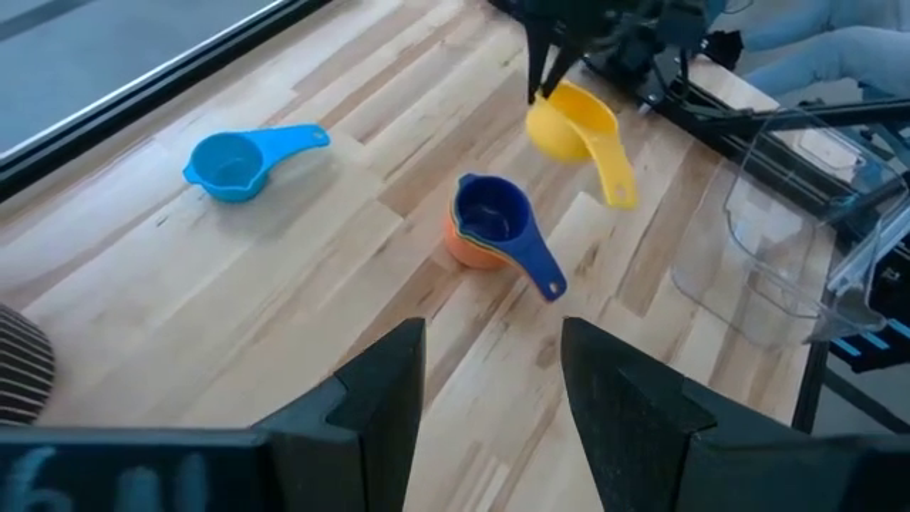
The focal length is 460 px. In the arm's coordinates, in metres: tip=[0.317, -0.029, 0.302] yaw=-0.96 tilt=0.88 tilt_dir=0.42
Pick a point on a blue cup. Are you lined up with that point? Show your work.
Blue cup: at (495, 215)
Spot straight below the gripper: (386, 466)
Offset right in the image ≈ 0.092 m
Offset up in the image ≈ 0.237 m
Image right, in the arm's axes = (cos(yaw), sin(yaw)) = (cos(-0.96), sin(-0.96)) = (0.574, -0.819)
Image up, in the arm's axes = (-sin(yaw), cos(yaw)) = (0.819, 0.574)
Move = offset right × image right + offset up × image up = 0.092 × (0.574, -0.819) + 0.237 × (0.819, 0.574) = (0.247, 0.061) m
New position = tip + move = (0.317, -0.029) + (0.247, 0.061) = (0.564, 0.032) m
Length of the move = √(0.247² + 0.061²) = 0.254 m
Lined up (within 0.02 m)? 0.254 ≥ 0.02, so no
